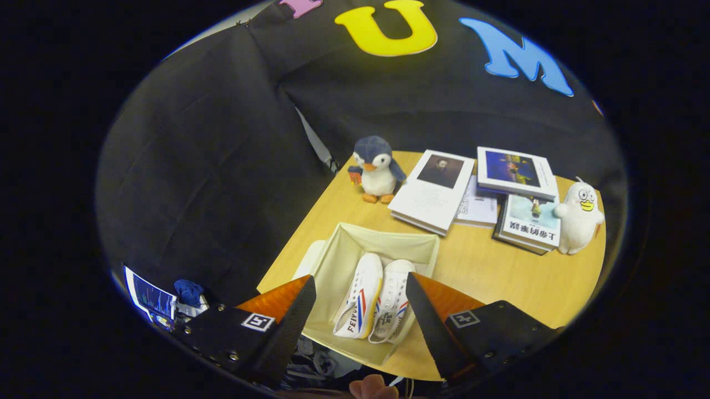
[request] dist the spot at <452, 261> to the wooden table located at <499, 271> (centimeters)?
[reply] Best guess: 13.3 centimeters.
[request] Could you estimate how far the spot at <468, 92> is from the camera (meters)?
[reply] 0.412 meters or so.
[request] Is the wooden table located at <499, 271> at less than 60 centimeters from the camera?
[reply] yes
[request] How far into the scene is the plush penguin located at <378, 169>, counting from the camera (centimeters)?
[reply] About 49.0 centimeters from the camera.
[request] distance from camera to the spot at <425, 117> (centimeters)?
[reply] Depth: 60.6 centimeters.
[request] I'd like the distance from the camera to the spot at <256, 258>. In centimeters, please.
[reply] About 91.4 centimeters.
